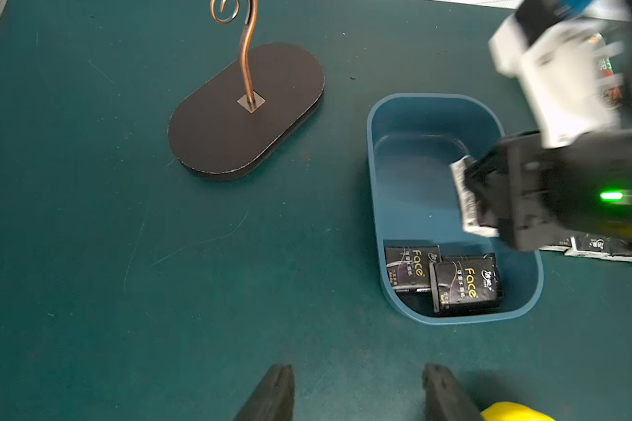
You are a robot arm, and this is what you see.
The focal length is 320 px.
Question: How far do I shift left or right to line up with the black pocket tissue pack @ (467, 202), in inches?
Answer: 3.6 in to the right

Question: The black pocket tissue pack @ (467, 202) — how far ahead of the fingertips along the approach axis, in inches?
Answer: 7.2 in

